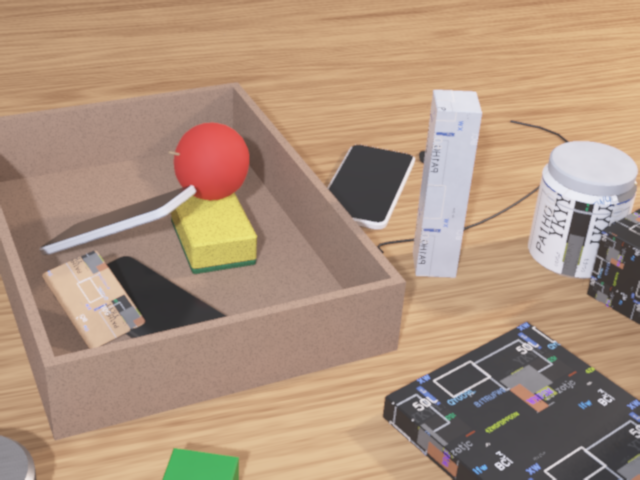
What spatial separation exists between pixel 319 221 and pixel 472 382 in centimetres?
23.6

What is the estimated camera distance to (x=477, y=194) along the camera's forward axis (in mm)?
1122

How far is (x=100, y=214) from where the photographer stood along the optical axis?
3.425 ft

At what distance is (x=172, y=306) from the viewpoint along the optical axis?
2.996ft

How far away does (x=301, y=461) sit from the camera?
0.78 meters

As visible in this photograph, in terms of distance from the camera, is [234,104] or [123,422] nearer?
[123,422]

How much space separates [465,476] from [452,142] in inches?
11.83

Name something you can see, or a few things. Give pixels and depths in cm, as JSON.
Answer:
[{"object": "jar", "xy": [579, 205], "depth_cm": 95.0}, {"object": "phone", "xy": [371, 183], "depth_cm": 111.3}]

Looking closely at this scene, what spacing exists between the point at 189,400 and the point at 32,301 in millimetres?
147

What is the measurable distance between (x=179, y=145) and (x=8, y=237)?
0.633ft

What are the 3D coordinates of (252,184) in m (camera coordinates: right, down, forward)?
(-0.073, -0.060, 1.108)

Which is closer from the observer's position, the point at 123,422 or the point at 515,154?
the point at 123,422

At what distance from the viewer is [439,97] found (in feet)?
2.98

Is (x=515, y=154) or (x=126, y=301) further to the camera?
(x=515, y=154)

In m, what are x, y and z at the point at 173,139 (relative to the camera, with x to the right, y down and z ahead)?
(-0.164, -0.113, 1.146)

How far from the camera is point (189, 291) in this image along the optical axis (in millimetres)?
946

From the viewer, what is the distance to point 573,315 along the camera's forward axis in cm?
95.2

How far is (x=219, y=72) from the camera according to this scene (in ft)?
4.40
